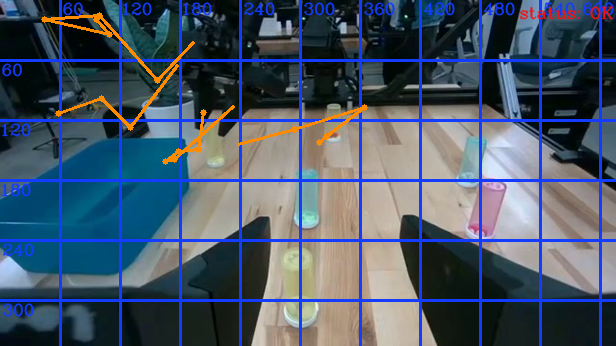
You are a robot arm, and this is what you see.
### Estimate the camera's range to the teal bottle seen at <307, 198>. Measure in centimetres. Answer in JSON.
{"value_cm": 33.8}

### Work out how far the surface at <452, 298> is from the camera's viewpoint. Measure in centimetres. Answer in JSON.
{"value_cm": 7.3}

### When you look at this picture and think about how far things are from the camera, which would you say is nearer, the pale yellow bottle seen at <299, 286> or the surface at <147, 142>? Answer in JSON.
{"value": "pale yellow bottle seen at <299, 286>"}

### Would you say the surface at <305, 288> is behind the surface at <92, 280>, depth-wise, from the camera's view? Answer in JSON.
{"value": false}

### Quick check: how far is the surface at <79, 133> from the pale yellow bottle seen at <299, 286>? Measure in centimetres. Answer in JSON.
{"value_cm": 414.5}

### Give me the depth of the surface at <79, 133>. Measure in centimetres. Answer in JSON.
{"value_cm": 343.4}

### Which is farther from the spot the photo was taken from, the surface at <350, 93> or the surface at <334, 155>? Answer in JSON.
{"value": "surface at <350, 93>"}

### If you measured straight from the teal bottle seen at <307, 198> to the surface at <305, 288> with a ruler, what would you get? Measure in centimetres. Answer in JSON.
{"value_cm": 12.4}

